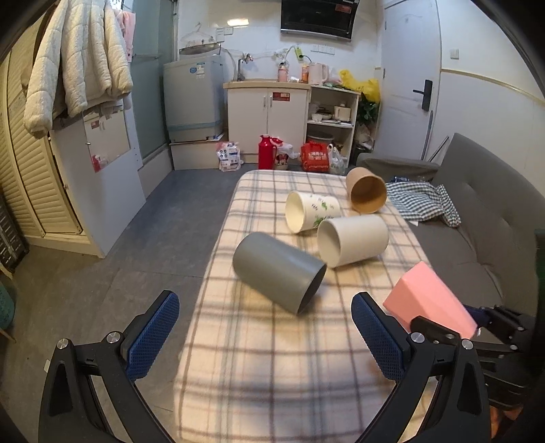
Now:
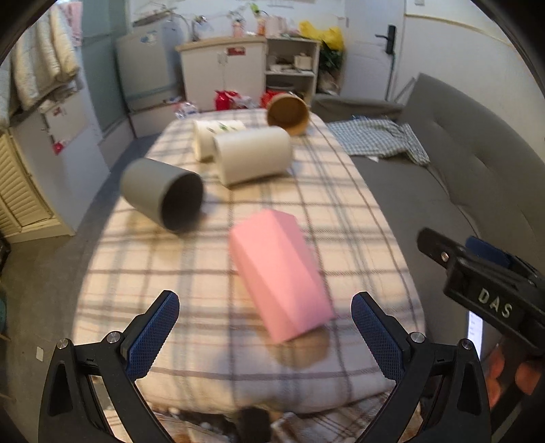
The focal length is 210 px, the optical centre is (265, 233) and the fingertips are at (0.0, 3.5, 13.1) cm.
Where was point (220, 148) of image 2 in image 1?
[340, 236]
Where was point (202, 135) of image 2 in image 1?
[307, 212]
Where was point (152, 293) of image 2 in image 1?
[284, 374]
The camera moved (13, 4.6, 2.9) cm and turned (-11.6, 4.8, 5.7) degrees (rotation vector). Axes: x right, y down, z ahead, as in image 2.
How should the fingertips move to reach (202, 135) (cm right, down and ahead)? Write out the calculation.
Match in image 1: (307, 212)
Lens distortion: too large to triangulate
Depth ~ 28.8 cm
Right of the camera ~ -9.6 cm
Down from the camera ~ -15.0 cm
From the fingertips = (right, down, depth) - fingertips = (-9.6, -15.0, 28.8) - (0.0, 3.5, 13.1) = (-9.6, -18.5, 15.7) cm
Between the fingers? no
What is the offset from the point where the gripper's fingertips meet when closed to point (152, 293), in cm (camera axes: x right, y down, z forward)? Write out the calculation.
Match in image 1: (284, 374)
Lens distortion: too large to triangulate
Depth ~ 18.6 cm
Right of the camera ~ -11.5 cm
Down from the camera ~ 6.2 cm
From the fingertips = (right, down, depth) - fingertips = (-11.5, 6.2, 18.6) - (0.0, 3.5, 13.1) = (-11.5, 2.7, 5.5) cm
Between the fingers? no
